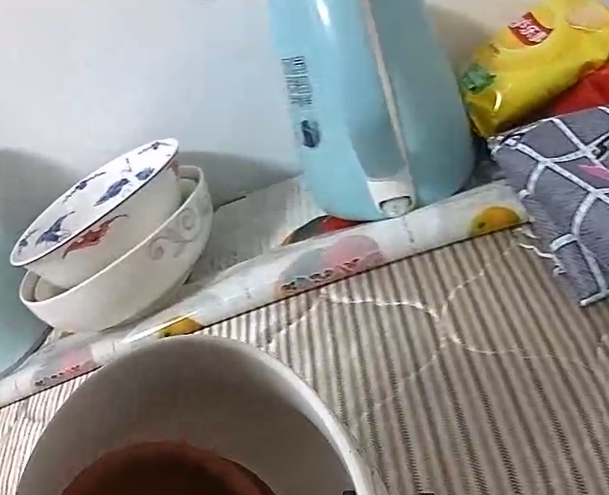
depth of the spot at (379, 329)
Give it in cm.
33
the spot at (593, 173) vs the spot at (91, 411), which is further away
spot at (593, 173)
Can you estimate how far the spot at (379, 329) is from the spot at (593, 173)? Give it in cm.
18
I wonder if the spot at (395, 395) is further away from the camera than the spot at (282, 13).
no
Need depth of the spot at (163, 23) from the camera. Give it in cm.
45
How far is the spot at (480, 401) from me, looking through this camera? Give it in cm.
26
